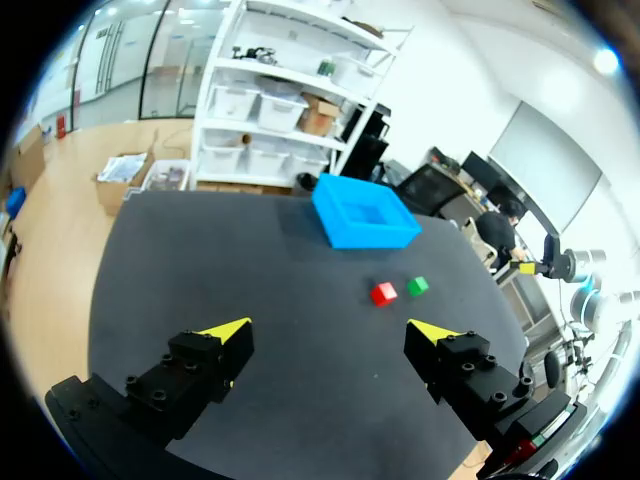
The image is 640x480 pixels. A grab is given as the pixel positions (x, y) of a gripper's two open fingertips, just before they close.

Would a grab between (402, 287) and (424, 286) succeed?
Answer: Yes

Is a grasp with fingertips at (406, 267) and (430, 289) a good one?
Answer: No

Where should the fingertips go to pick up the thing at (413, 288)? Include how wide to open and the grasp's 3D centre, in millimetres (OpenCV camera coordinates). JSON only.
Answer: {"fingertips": [[401, 276], [427, 300]], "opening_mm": 82, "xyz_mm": [185, 96, 422]}

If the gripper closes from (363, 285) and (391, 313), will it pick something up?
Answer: Yes

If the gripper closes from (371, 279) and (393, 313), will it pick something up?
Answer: Yes

